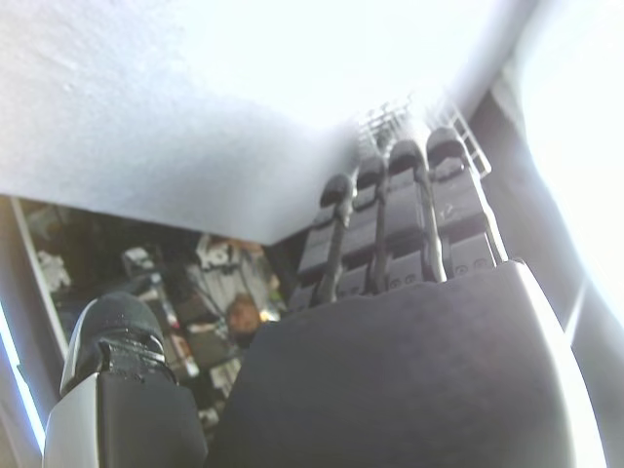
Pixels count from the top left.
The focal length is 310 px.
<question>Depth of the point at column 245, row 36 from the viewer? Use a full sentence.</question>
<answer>The point at column 245, row 36 lies at roughly 22.5 cm from the camera.</answer>
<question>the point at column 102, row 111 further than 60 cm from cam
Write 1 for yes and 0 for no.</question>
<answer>0</answer>
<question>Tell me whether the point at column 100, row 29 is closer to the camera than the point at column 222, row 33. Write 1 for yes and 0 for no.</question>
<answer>1</answer>
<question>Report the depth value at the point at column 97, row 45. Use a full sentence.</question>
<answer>The image puts the point at column 97, row 45 at a depth of 18.2 cm.</answer>
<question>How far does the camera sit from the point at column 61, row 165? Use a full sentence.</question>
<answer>Relative to the camera, the point at column 61, row 165 sits at a depth of 26.3 cm.</answer>
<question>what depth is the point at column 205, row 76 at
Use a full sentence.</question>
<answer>From the lens, the point at column 205, row 76 is about 24.4 cm away.</answer>
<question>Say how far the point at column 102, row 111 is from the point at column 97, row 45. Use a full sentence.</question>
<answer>The point at column 102, row 111 and the point at column 97, row 45 are 6.3 cm apart.</answer>
